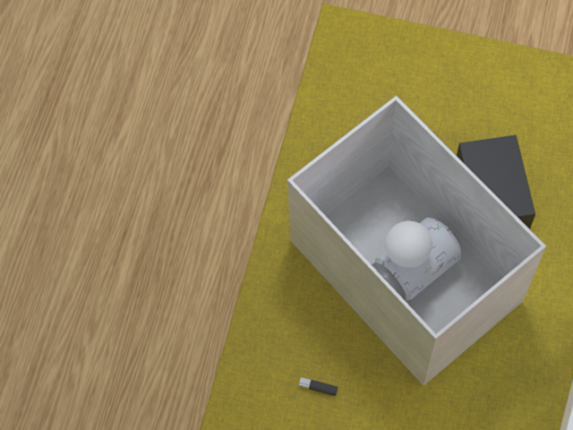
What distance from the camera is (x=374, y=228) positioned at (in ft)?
6.759

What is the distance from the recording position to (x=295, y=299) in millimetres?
2021

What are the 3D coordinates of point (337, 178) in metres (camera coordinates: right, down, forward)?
(0.074, -0.053, 1.981)

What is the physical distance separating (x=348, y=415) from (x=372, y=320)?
0.141 meters

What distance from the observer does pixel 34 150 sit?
3107 mm

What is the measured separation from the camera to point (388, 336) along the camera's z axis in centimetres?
195.0

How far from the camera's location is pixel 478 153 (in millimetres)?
2030

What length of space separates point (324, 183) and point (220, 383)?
12.96 inches

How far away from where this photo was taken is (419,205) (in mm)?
2074

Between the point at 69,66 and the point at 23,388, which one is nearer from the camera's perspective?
the point at 23,388

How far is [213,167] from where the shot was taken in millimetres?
3080

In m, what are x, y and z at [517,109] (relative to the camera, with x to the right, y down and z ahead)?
(0.366, -0.166, 2.139)

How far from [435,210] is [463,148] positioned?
103 mm

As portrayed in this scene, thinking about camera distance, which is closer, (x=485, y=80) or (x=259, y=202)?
(x=485, y=80)

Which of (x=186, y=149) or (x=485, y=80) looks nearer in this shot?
(x=485, y=80)

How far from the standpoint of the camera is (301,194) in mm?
1848

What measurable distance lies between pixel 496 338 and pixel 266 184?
1155 millimetres

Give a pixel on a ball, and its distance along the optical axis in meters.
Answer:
(408,244), 1.895 meters
